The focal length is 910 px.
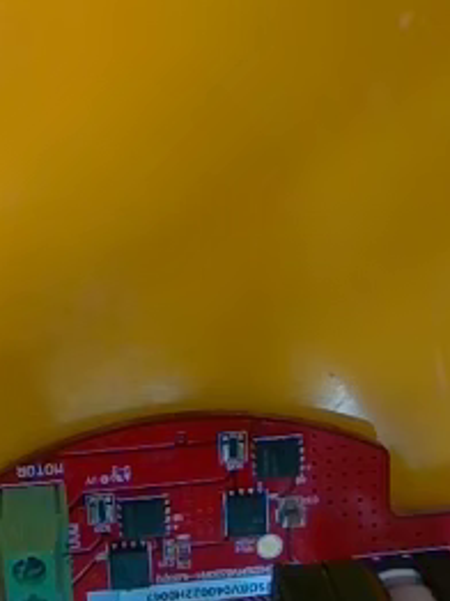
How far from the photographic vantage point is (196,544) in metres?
0.126

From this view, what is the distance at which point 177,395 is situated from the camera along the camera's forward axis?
12.0 centimetres

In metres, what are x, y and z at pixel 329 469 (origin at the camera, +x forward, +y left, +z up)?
(0.126, -0.013, -0.022)

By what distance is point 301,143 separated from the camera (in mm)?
107

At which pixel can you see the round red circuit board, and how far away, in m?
(214, 514), 0.125 m

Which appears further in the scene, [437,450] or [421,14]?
[437,450]

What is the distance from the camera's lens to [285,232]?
112 mm

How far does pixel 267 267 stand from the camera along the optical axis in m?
0.114

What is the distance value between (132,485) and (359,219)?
0.045 metres

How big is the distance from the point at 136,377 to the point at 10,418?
0.67 inches

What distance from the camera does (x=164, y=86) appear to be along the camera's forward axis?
0.328 feet

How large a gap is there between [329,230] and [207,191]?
16 millimetres

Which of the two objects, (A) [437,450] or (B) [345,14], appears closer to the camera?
(B) [345,14]

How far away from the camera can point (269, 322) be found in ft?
0.385

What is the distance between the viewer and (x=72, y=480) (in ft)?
0.391

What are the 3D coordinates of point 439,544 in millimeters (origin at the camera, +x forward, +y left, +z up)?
(133, -28, -32)
